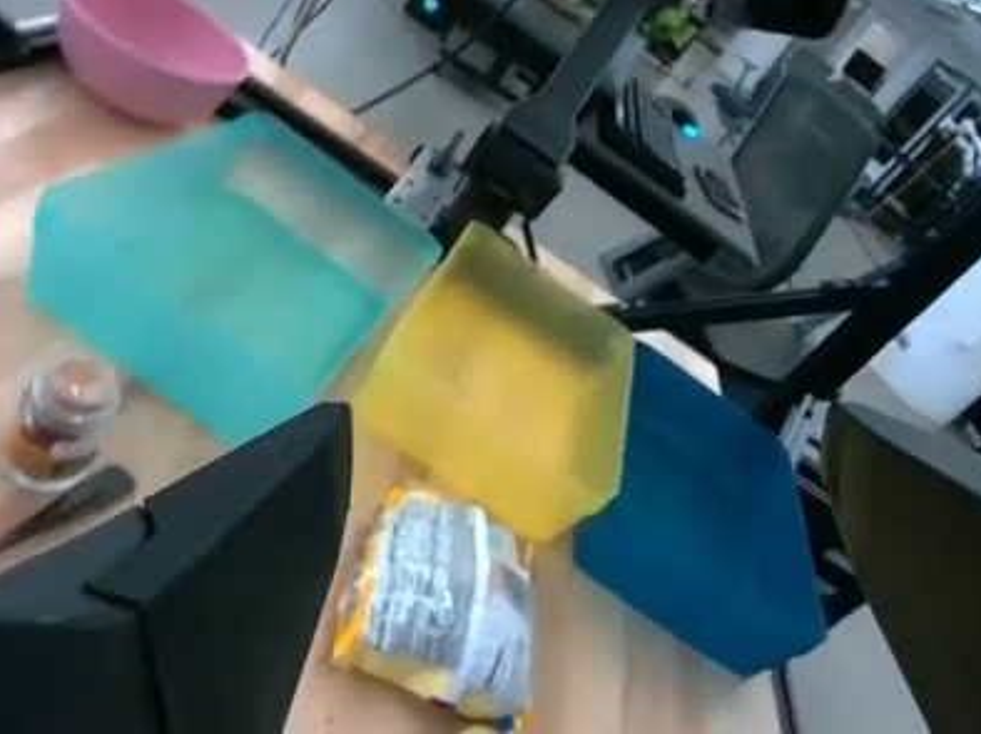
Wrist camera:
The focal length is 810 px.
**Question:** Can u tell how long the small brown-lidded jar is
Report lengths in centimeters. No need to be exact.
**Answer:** Around 7 cm, longest side.

